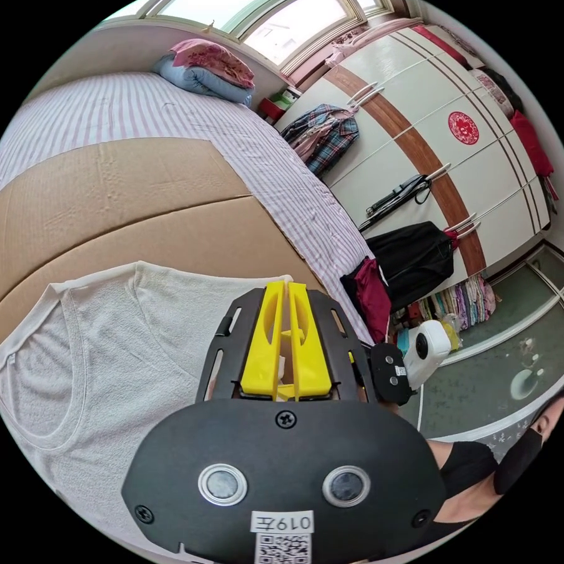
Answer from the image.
[request] Give me the range from the camera to the spot at [263, 172]. (in cm) Answer in a sentence.
[reply] The depth is 70.1 centimetres.
[request] Give me the range from the camera to the spot at [391, 157]. (in cm) Answer in a sentence.
[reply] The depth is 134.1 centimetres.
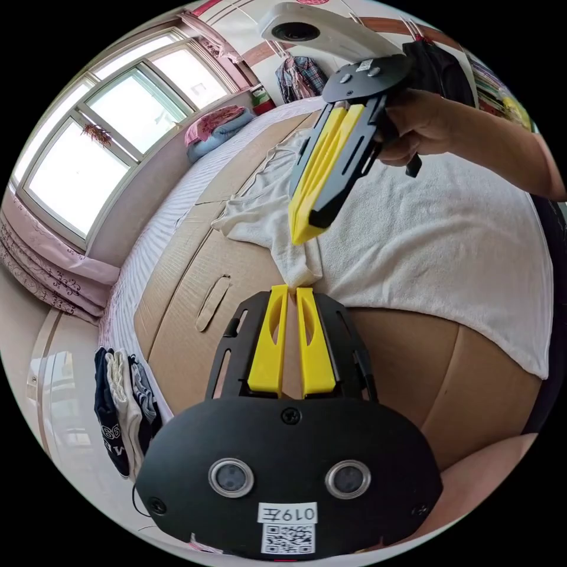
[request] Give me the range from the camera to the spot at [213, 266]. (in cm) Answer in a sentence.
[reply] The depth is 37.9 centimetres.
[request] Give me the range from the camera to the spot at [260, 176]. (in cm) Answer in a sentence.
[reply] The depth is 44.1 centimetres.
